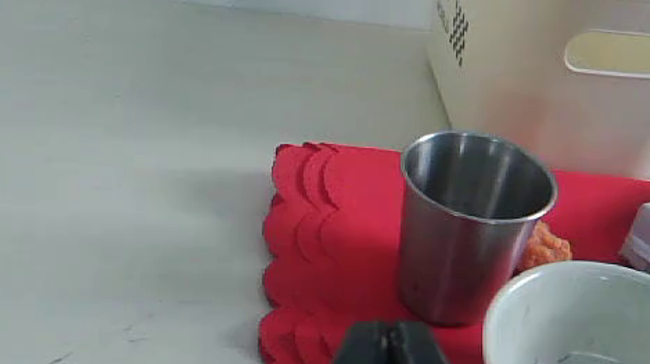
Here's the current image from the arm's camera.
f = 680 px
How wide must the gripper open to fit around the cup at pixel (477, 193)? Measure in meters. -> 0.062
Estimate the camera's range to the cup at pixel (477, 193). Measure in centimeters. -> 35.8
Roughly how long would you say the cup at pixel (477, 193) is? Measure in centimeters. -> 9.8
